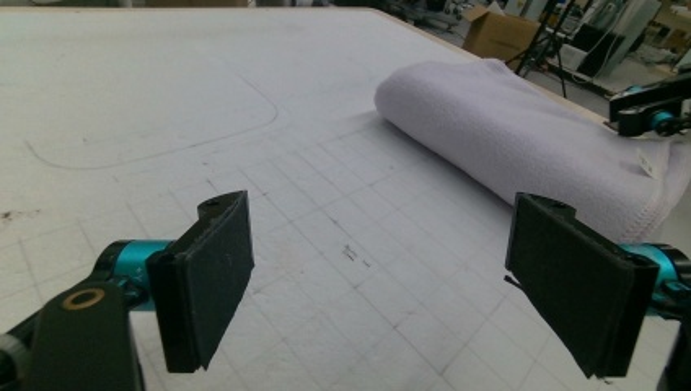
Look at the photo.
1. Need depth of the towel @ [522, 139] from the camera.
Relative to the camera, the towel @ [522, 139] sits at a depth of 21.5 cm.
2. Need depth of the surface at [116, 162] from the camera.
Relative to the camera, the surface at [116, 162] sits at a depth of 18.4 cm.
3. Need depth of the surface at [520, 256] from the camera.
Relative to the camera, the surface at [520, 256] sits at a depth of 9.4 cm.
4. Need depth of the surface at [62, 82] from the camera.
Relative to the camera, the surface at [62, 82] sits at a depth of 22.7 cm.
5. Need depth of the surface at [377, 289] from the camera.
Relative to the camera, the surface at [377, 289] sits at a depth of 16.0 cm.
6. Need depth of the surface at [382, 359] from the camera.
Relative to the camera, the surface at [382, 359] sits at a depth of 13.6 cm.
